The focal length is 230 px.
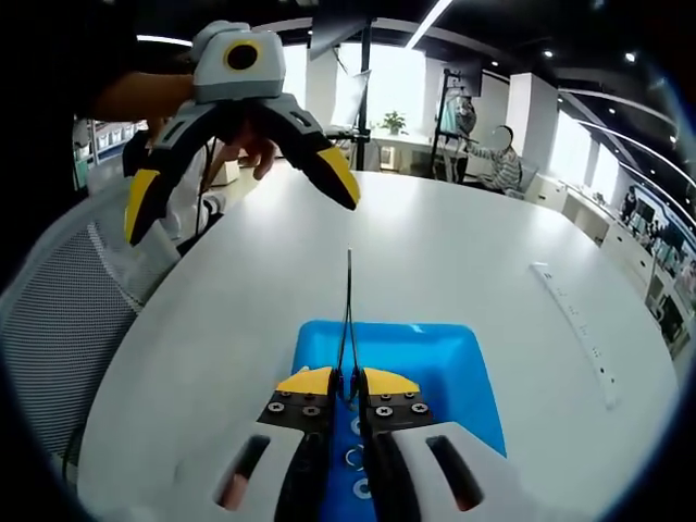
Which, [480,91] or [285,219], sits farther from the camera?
[480,91]

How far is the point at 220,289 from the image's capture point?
0.234m

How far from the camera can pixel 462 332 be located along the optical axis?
146mm

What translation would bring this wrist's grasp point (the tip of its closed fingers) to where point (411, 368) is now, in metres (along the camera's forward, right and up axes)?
(0.041, 0.045, -0.021)

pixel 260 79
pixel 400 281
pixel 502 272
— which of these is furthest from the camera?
pixel 502 272

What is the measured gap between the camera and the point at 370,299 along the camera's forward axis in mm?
241

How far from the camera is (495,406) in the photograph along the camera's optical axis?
0.096 metres

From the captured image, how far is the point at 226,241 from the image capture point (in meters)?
0.316

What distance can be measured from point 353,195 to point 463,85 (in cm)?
189.8

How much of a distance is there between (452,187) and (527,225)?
26.7cm

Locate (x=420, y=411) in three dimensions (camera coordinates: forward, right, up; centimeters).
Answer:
(6.5, 2.4, -5.1)

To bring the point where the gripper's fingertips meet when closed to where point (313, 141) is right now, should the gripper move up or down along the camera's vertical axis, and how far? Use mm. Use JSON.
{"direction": "up", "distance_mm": 150}

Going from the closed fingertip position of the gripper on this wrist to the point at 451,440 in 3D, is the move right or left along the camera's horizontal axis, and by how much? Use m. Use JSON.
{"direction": "right", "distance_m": 0.025}

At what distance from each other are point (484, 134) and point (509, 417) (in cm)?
433.1

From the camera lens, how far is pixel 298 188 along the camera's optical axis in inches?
20.29

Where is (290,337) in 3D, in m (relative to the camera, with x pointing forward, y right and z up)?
(0.195, -0.053, -0.065)

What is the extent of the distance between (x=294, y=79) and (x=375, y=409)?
4.274 metres

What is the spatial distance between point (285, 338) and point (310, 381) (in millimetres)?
109

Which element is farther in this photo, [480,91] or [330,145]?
[480,91]

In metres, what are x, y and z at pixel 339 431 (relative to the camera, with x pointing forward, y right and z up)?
(0.129, -0.007, -0.115)

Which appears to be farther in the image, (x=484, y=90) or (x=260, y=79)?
(x=484, y=90)

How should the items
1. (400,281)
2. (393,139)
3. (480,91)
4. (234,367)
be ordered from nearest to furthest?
(234,367) < (400,281) < (480,91) < (393,139)

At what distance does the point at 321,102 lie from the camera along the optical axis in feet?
10.169

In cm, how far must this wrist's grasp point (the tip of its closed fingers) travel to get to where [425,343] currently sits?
5.8

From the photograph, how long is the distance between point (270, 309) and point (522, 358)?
10.60 inches

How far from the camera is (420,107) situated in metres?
2.960

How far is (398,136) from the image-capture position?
2.354 metres
